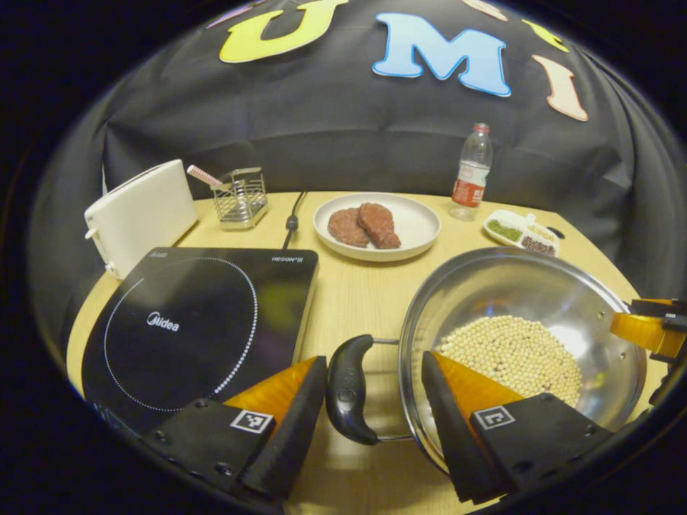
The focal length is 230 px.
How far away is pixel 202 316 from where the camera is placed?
0.586ft

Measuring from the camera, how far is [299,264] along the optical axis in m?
0.239

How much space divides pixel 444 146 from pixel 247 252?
1.709ft

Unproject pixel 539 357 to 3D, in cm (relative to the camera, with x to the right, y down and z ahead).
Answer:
(21.1, 12.7, 15.6)

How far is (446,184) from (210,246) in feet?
1.881

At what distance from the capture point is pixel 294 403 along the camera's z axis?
0.084 metres

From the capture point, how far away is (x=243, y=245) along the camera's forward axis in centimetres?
37.8

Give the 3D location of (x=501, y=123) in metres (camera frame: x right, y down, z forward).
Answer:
(0.397, -0.409, 0.390)

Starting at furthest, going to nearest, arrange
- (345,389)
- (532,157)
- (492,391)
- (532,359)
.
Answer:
(532,157)
(532,359)
(345,389)
(492,391)

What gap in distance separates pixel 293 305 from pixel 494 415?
0.175m

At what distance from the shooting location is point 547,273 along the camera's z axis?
19.0cm

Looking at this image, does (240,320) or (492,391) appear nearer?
(492,391)

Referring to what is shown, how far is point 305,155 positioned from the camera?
51.6 centimetres

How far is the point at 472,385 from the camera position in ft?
0.278

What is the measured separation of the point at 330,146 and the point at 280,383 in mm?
552

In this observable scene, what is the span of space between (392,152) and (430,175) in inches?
4.67

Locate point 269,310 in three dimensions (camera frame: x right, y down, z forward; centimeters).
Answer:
(-6.5, 5.2, 18.7)

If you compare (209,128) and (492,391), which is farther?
(209,128)

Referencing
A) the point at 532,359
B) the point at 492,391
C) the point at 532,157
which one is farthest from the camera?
the point at 532,157

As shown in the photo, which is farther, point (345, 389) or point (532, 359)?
point (532, 359)

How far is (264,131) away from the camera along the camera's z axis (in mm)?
468

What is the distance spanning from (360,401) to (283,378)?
4.5 cm

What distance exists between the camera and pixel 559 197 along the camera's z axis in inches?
18.10
